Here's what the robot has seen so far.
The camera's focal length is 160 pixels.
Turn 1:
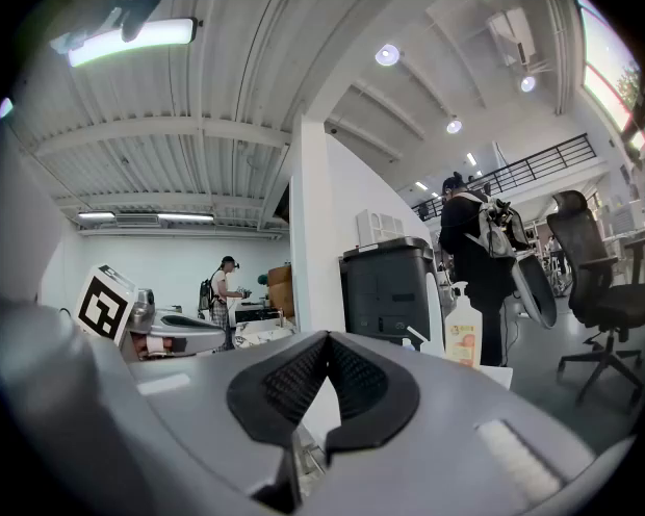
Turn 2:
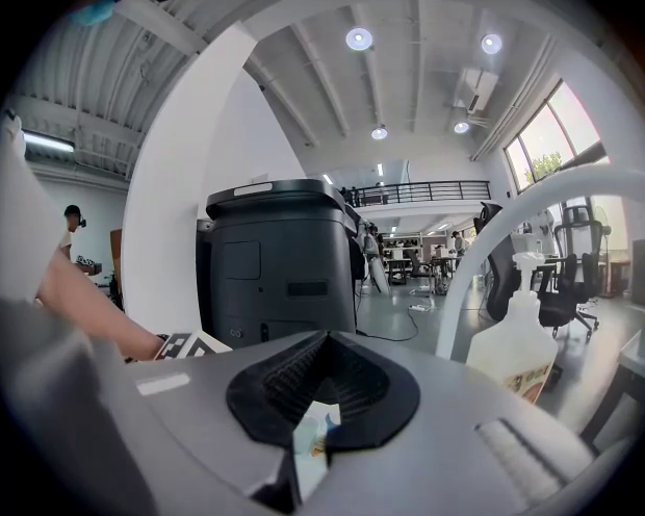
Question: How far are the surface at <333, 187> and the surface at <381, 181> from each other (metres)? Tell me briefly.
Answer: approx 6.34 m

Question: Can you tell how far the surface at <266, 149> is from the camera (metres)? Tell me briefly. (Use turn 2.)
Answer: 2.01 m.

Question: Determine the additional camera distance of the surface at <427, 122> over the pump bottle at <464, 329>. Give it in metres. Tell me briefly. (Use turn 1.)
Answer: 3.44 m behind.

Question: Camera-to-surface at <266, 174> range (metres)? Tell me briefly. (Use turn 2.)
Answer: About 1.83 m from the camera.

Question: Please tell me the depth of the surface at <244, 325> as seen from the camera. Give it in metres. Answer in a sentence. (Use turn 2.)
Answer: That's 0.48 m.

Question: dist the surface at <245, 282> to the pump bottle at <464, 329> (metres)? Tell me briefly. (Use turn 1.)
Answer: roughly 4.24 m

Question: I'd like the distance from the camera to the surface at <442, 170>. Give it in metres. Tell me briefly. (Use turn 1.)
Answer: 4.31 m or so.

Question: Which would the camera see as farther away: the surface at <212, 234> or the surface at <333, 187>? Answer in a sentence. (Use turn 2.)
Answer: The surface at <212, 234> is farther.

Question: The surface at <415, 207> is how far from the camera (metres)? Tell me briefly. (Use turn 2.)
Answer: Roughly 4.74 m.

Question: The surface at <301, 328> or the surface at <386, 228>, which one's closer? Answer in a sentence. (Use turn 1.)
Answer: Pretty sure it's the surface at <301, 328>.

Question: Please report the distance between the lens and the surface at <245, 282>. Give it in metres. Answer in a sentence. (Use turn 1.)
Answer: It's about 3.80 m away.

